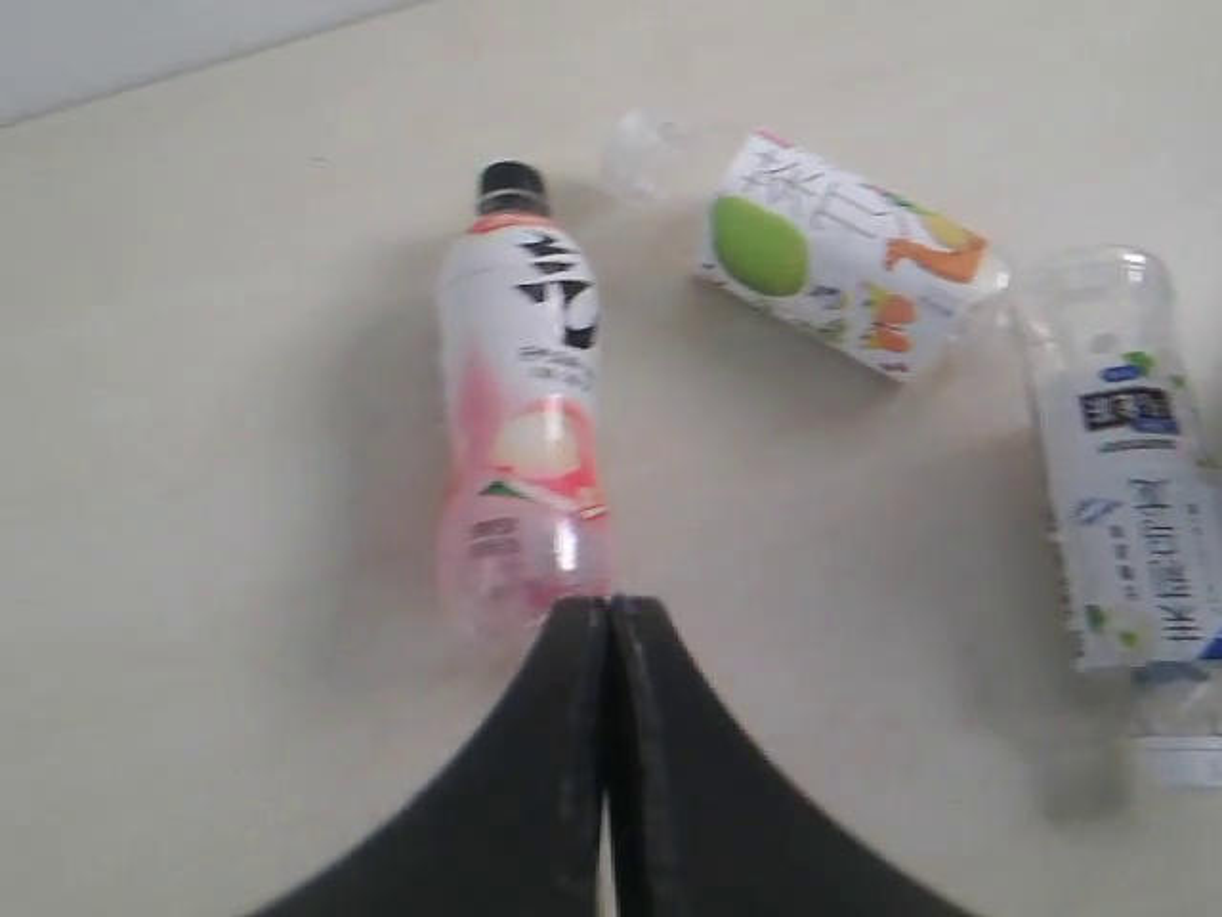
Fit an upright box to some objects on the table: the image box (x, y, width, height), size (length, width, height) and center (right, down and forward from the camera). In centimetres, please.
- clear plastic bottle: [600, 111, 410, 271]; [19.5, 8.4, 6.2]; [7.4, -11.2, 42.5] cm

